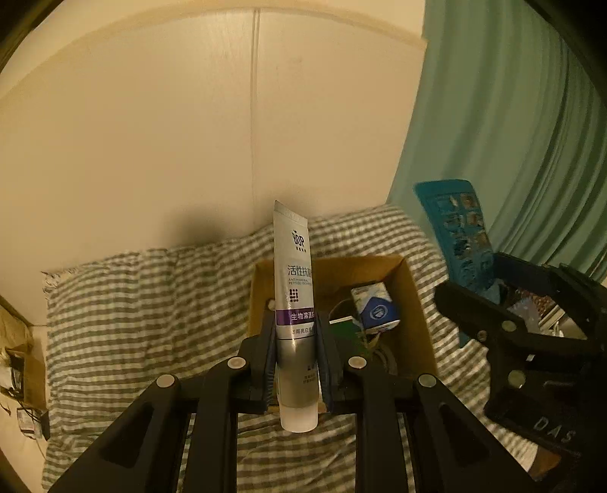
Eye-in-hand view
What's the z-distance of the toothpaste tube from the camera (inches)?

4 inches

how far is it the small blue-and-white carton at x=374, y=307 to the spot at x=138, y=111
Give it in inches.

17 inches

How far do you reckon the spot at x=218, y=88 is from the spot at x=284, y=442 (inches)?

19 inches

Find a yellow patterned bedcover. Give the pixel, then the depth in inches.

no yellow patterned bedcover in this image

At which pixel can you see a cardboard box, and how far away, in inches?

x=412, y=303, 11 inches

